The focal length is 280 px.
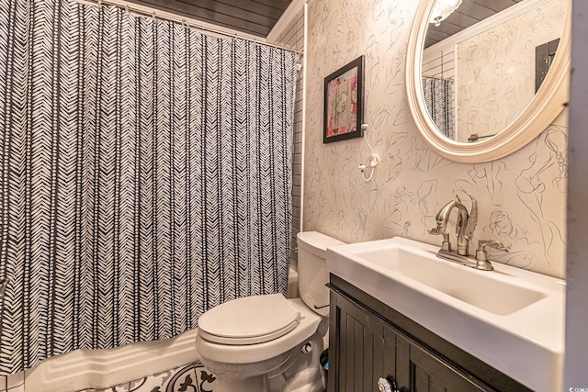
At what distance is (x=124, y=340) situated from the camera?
142 centimetres

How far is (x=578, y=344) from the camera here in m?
0.23

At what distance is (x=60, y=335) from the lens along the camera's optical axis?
1319 mm

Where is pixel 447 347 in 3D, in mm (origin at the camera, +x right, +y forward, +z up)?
(300, 549, -295)

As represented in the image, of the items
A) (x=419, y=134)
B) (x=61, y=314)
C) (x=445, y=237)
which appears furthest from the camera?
(x=61, y=314)

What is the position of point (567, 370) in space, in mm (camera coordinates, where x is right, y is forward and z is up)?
(238, 245, -152)

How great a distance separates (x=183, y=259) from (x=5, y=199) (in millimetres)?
777

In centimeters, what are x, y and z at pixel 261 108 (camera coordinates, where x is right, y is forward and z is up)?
(-20, 171, 53)

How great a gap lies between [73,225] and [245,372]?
40.7 inches

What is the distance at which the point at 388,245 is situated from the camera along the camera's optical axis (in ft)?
3.28

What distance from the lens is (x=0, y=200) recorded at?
117 centimetres

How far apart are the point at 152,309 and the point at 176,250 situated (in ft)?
1.07

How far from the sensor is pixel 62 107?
129 cm

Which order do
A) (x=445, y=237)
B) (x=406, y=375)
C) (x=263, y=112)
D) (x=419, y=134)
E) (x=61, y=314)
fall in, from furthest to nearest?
(x=263, y=112) → (x=61, y=314) → (x=419, y=134) → (x=445, y=237) → (x=406, y=375)

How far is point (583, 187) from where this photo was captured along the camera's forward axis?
0.75ft

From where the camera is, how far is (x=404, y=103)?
111 cm

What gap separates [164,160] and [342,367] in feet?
4.12

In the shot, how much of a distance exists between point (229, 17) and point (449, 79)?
66.7 inches

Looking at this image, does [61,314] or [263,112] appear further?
[263,112]

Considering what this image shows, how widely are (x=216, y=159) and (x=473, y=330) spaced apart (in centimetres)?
141

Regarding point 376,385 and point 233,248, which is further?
point 233,248

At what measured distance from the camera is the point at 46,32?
4.15 feet

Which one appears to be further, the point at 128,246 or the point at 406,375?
the point at 128,246
